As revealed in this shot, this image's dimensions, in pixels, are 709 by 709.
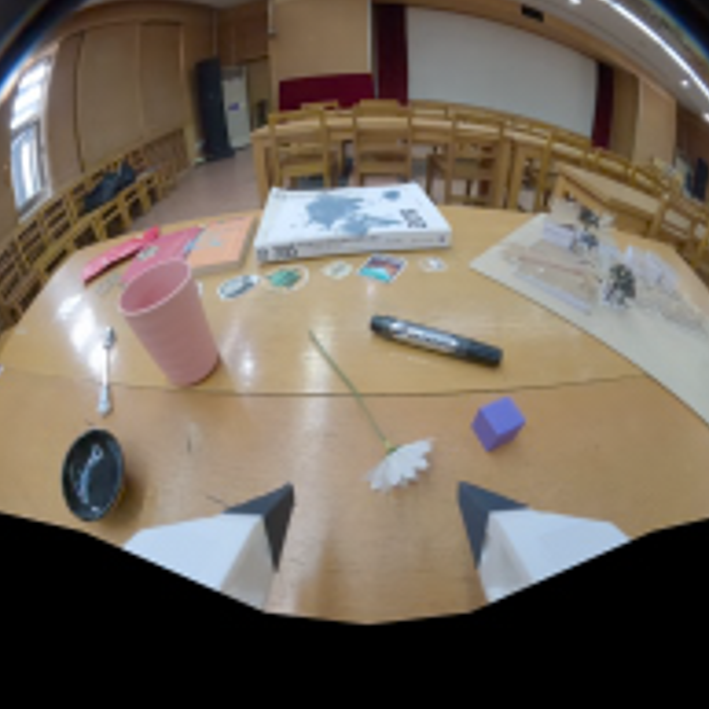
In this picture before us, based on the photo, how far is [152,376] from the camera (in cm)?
30.2

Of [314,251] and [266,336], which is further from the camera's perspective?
[314,251]

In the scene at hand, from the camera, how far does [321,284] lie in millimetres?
395

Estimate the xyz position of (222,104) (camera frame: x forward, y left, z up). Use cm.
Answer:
(387.4, 236.0, 424.7)

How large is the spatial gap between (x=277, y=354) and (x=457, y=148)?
2377 millimetres

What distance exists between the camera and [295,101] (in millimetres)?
4262

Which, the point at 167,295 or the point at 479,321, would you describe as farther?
the point at 479,321

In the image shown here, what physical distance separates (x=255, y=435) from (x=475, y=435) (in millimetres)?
184

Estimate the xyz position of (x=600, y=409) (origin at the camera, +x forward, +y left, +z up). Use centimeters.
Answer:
(24.8, -24.5, -6.0)

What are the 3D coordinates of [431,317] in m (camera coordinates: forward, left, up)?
(0.346, -0.085, 0.040)

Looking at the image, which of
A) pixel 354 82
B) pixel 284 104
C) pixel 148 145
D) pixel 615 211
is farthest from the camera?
pixel 284 104

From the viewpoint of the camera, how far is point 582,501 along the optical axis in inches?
7.56

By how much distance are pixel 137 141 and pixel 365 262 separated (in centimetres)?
473.1

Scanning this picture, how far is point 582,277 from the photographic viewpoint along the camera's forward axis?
0.379 metres

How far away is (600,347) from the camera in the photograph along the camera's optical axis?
0.304 metres

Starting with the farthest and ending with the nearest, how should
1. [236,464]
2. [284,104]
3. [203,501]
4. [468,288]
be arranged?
[284,104]
[468,288]
[236,464]
[203,501]

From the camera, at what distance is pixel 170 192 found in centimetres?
351.1

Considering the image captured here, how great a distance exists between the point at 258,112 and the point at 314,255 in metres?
6.799

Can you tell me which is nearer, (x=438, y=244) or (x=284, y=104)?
(x=438, y=244)

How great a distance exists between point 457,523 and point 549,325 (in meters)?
0.259

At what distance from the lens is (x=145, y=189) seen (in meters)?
2.861

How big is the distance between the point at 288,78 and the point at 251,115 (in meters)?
1.409

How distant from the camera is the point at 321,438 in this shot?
0.254 m
